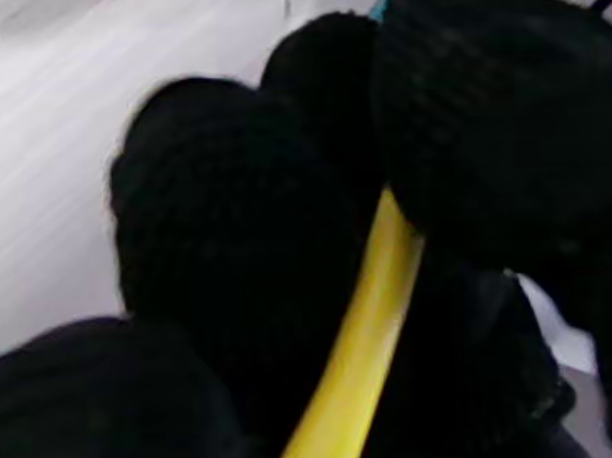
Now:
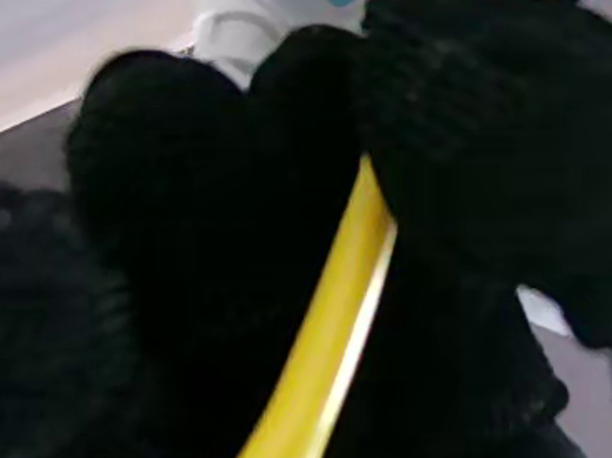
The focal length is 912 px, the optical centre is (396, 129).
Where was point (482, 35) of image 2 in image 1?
on the gripper
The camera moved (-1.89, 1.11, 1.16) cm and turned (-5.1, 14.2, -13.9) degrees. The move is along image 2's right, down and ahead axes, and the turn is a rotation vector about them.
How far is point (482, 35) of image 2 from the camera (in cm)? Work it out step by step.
In image 1: it moves with the camera, so can't triangulate
Depth by eye: about 7.8 cm
